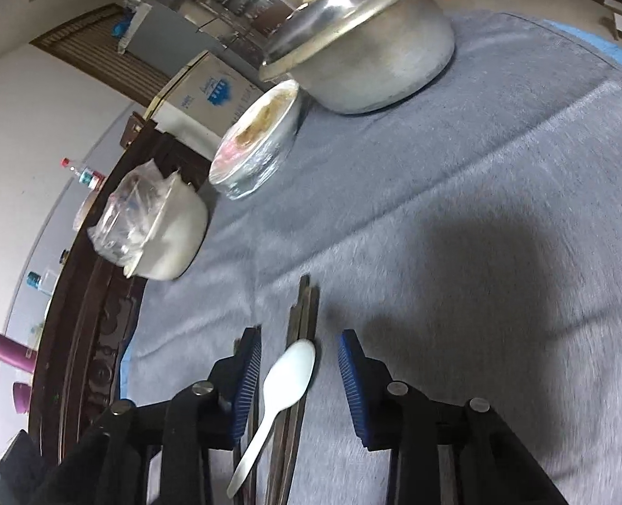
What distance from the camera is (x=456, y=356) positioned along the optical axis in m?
0.113

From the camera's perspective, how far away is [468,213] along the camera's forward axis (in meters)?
0.139

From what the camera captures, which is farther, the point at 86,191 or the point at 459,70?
the point at 86,191

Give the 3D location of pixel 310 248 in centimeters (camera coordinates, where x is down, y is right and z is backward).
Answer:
(-0.3, 0.0, -21.8)

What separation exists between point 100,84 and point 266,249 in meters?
2.606

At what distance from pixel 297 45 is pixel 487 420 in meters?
0.255

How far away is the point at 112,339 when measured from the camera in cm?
45.6

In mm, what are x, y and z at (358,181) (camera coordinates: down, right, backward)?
(-56, 38, -214)

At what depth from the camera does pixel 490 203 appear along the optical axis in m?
0.131

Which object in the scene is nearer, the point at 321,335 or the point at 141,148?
the point at 321,335

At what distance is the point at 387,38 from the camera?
160 mm

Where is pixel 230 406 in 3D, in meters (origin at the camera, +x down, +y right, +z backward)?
(0.045, -0.023, -0.071)

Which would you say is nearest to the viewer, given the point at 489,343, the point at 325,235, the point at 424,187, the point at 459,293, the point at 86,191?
the point at 489,343

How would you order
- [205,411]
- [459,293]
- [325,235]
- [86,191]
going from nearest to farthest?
1. [205,411]
2. [459,293]
3. [325,235]
4. [86,191]

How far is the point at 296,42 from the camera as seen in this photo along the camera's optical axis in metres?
0.180

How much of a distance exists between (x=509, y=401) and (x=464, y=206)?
4.21 inches

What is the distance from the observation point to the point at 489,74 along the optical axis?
0.160 metres

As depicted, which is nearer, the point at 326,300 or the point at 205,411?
the point at 205,411

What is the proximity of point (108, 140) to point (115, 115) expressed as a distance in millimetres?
307

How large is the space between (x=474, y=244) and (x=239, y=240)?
0.244m

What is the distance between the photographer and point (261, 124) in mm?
390

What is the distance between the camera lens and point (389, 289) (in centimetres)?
15.6

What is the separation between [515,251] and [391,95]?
0.553 ft
